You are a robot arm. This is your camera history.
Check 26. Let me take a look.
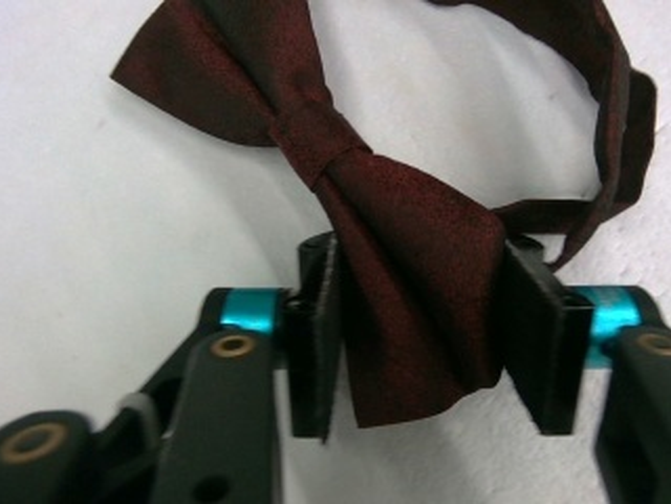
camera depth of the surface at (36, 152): 12.7 cm
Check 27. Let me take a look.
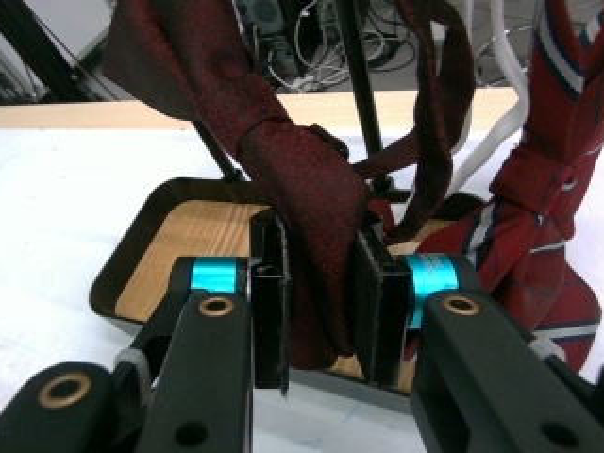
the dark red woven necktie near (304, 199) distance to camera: 9.5 cm
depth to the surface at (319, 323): 10.2 cm
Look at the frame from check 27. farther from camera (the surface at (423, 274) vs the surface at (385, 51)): the surface at (385, 51)
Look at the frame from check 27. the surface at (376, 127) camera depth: 17.4 cm
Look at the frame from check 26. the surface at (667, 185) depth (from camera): 10.8 cm
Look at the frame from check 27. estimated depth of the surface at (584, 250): 19.8 cm
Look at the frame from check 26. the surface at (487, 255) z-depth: 8.4 cm
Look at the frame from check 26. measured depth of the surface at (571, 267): 9.4 cm
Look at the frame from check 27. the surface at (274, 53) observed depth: 143.5 cm
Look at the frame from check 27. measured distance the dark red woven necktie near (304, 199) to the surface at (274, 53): 147.3 cm
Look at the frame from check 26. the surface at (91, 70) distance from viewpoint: 13.0 cm
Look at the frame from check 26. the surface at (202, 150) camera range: 12.3 cm
